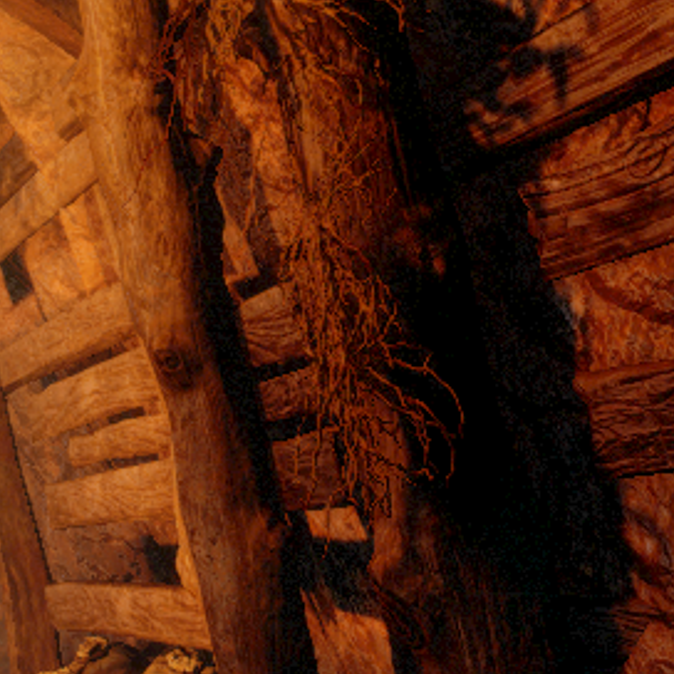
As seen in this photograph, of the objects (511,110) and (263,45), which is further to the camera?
(263,45)

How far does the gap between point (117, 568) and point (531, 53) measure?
468 cm

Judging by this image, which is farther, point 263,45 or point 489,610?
point 263,45

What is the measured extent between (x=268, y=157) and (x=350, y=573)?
1742 mm

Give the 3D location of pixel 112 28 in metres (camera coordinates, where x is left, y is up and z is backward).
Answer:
(0.76, 1.09, -2.80)

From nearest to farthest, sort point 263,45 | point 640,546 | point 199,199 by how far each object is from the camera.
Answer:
point 640,546 → point 263,45 → point 199,199

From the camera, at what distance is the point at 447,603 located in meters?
1.82

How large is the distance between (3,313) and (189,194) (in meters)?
3.44

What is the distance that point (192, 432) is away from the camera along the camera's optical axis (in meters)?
2.76

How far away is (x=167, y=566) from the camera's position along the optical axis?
5289 mm

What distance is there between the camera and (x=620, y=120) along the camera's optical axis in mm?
1692

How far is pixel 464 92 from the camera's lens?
6.37 ft

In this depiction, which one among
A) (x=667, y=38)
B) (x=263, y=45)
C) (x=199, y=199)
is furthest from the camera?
(x=199, y=199)

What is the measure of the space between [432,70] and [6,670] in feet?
18.3

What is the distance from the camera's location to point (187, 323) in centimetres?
272

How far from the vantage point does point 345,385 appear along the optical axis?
5.69 feet

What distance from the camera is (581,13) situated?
164cm

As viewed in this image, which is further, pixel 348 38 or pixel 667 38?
pixel 348 38

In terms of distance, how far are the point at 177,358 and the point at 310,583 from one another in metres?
1.75

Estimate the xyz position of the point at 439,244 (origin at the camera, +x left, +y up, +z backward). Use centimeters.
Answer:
(-25, 22, -182)

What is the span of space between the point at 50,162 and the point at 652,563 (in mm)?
3259

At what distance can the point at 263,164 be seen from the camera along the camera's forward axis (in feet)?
9.95

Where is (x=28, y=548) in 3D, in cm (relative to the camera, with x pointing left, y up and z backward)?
(168, -115, -488)
